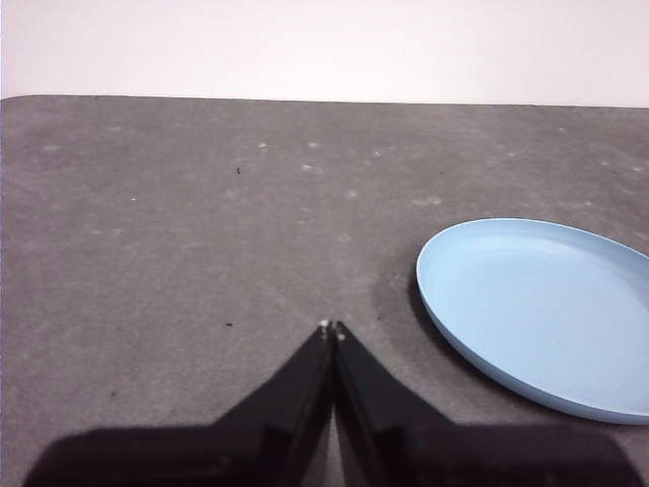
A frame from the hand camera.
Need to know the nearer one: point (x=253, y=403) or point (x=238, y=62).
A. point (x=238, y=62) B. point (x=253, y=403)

B. point (x=253, y=403)

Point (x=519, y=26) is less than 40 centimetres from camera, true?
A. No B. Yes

A. No

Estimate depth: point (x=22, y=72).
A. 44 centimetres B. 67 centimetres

B. 67 centimetres

